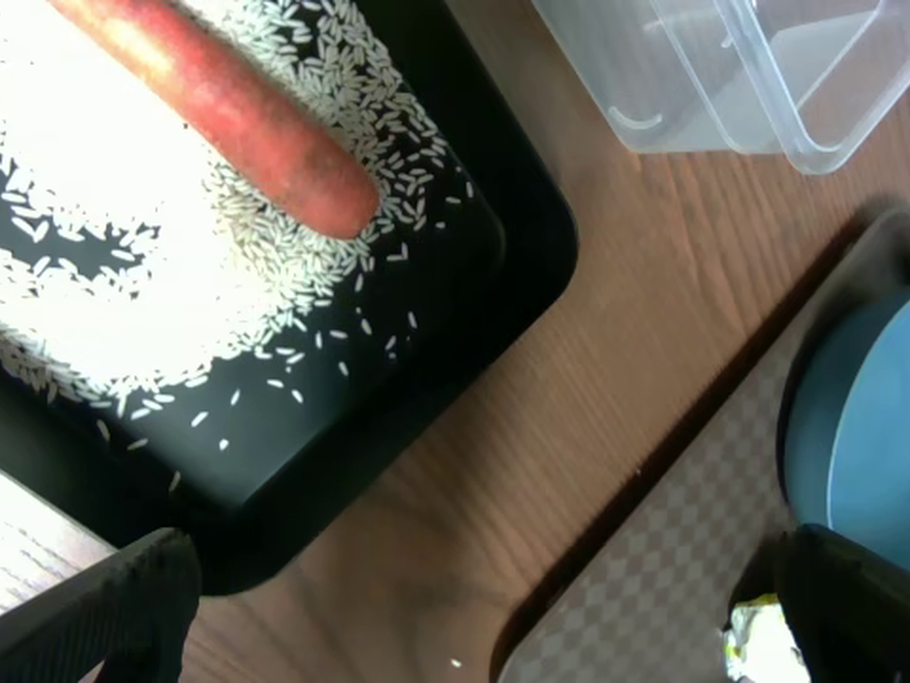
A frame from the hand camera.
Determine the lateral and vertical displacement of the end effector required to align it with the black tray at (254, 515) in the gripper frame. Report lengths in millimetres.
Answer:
Left 86 mm; down 84 mm.
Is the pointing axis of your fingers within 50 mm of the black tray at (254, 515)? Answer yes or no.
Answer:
No.
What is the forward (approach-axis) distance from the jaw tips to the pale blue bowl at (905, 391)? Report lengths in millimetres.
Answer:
298 mm.
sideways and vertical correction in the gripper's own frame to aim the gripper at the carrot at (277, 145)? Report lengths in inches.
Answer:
Left 2.5 in; up 1.7 in.
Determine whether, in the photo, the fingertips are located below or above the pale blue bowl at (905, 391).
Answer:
Below.
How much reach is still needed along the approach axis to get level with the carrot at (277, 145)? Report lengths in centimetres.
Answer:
12.6 cm.
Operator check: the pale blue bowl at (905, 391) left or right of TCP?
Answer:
Right.
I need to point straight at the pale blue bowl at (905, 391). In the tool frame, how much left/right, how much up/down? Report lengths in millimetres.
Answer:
Right 291 mm; down 146 mm.
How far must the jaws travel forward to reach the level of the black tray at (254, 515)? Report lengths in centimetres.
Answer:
10.4 cm.
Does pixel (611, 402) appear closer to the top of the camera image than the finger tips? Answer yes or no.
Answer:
Yes.
